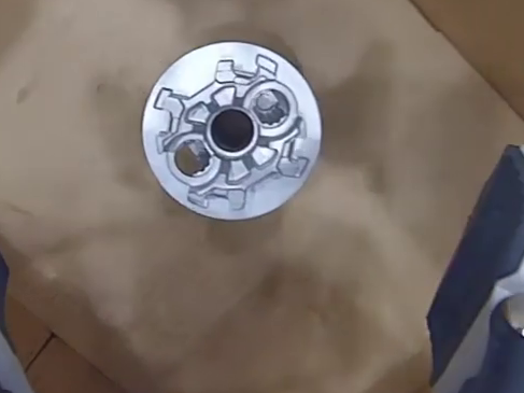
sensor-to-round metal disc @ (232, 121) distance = 6.7 inches
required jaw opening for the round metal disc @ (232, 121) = 2.3 inches
